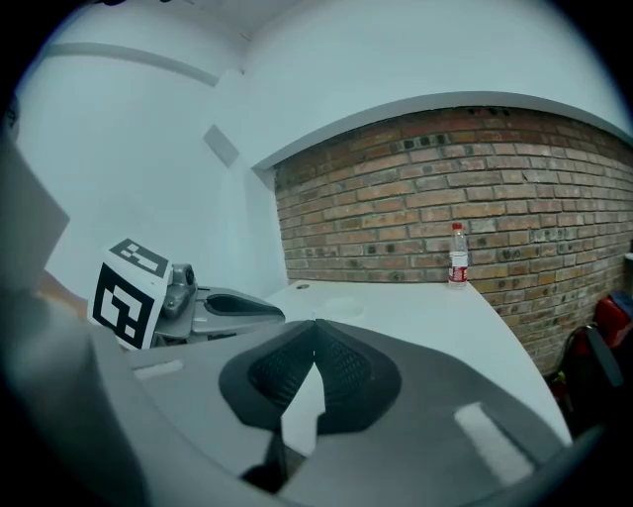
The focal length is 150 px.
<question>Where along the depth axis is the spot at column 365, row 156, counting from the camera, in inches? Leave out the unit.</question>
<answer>21.9</answer>
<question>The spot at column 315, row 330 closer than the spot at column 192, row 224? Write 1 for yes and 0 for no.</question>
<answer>1</answer>
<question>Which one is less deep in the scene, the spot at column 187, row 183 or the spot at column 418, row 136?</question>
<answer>spot at column 418, row 136</answer>
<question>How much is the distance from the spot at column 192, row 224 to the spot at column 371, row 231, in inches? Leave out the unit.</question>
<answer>32.5</answer>
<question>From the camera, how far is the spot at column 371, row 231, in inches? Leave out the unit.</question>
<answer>23.5</answer>
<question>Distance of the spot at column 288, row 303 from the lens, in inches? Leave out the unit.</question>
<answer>22.1</answer>
